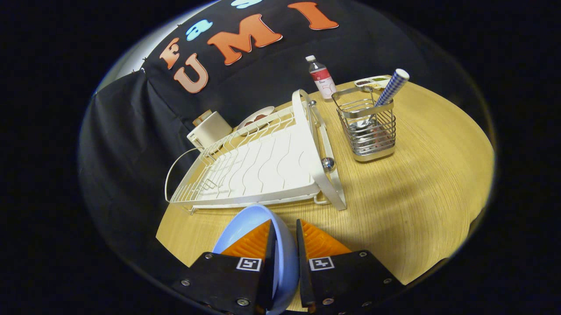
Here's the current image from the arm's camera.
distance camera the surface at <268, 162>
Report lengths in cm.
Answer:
Around 30.2cm.
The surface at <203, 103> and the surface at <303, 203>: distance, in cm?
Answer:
Close to 90.4cm.
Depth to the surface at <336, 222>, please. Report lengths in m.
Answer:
0.152m from the camera.
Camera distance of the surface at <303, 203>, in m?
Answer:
It's 0.196m away.
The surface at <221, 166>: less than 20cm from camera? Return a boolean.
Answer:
False
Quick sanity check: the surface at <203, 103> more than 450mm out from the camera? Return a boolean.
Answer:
True
